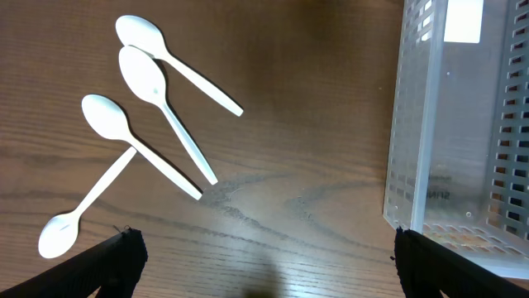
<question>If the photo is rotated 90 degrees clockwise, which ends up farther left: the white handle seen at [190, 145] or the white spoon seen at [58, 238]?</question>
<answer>the white spoon</answer>
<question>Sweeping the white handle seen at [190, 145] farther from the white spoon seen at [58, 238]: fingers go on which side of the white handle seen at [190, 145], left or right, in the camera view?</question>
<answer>left</answer>
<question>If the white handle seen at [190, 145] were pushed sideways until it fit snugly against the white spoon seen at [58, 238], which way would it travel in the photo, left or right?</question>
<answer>left</answer>
